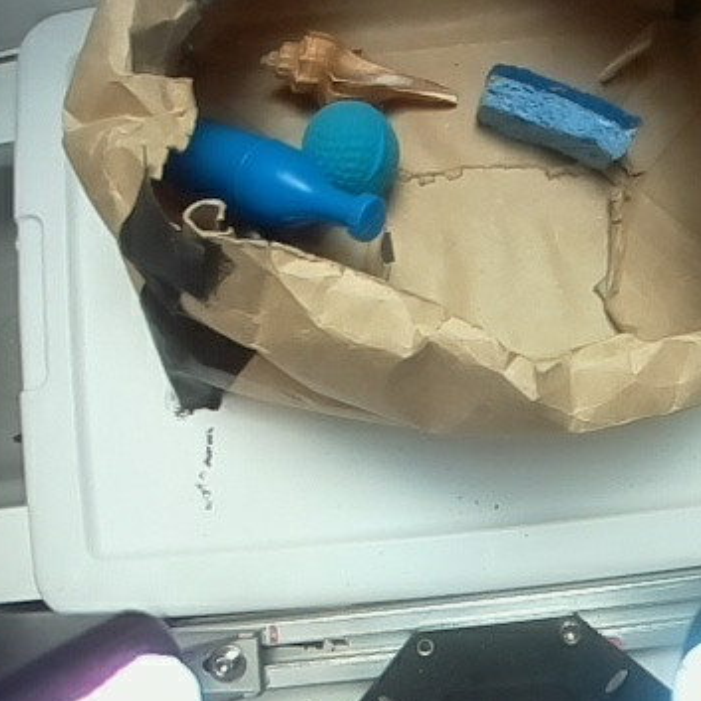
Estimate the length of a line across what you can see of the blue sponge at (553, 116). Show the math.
True size ≈ 6.8 cm
Opposite edges: (484, 91), (629, 144)
Size in pixels = √((629 - 484)² + (144 - 91)²) = 154 px
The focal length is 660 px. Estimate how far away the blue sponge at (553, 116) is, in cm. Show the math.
Distance from the camera = focal length × true size / size in pixels = 660 × 6.8 / 154 = 29.1 cm
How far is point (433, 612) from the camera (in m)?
0.296
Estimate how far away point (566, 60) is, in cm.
30.2
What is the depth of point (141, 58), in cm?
19.1
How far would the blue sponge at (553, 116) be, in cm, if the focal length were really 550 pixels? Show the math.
Distance from the camera = focal length × true size / size in pixels = 550 × 6.8 / 154 = 24.3 cm
